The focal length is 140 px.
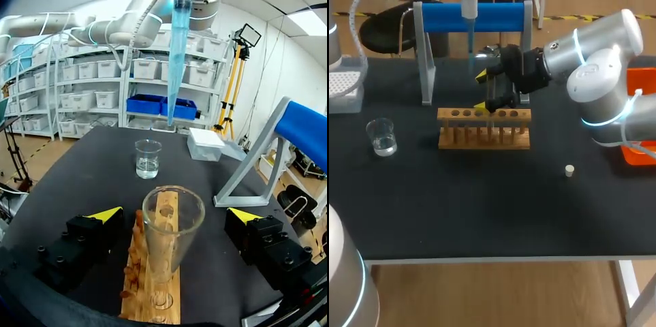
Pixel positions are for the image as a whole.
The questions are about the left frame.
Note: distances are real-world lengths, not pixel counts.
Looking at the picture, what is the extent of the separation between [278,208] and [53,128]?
2.88 m

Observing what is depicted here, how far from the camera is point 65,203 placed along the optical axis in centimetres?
26.0

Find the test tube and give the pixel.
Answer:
[172,228]

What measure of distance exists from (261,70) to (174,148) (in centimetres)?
239.7

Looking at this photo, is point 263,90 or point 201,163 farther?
point 263,90

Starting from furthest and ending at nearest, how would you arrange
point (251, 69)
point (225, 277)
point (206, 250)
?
point (251, 69) → point (206, 250) → point (225, 277)

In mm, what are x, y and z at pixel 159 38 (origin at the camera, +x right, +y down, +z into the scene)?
(-89, -1392, 1156)

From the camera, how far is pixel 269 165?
1665 millimetres

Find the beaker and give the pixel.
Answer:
[147, 159]

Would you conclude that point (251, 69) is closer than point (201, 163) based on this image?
No

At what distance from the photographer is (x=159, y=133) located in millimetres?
621

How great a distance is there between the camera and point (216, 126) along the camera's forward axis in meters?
1.56

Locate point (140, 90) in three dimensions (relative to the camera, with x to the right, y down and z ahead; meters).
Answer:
(-0.373, -1.129, 2.011)

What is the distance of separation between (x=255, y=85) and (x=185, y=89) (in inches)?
46.87

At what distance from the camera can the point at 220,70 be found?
60.57 inches

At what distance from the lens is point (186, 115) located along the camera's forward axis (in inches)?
64.19

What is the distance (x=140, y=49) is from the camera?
127.0 cm

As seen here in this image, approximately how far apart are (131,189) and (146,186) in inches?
1.40

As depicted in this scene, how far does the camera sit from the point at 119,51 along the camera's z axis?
1.50 meters
